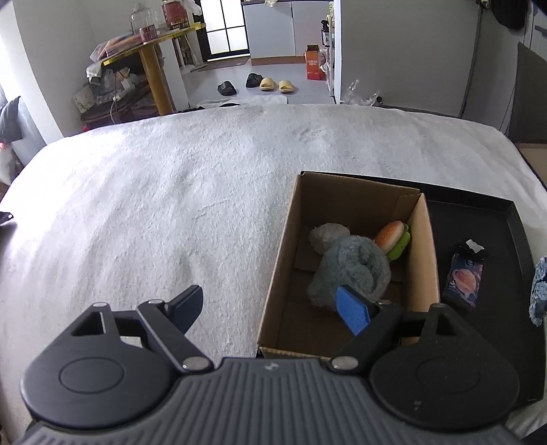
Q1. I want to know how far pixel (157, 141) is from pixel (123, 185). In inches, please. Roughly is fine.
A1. 6

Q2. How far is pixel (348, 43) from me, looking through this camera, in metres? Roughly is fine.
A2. 1.07

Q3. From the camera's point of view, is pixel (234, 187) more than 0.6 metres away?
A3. no

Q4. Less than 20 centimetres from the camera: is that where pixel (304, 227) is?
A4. no

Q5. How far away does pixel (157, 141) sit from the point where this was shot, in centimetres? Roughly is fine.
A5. 57

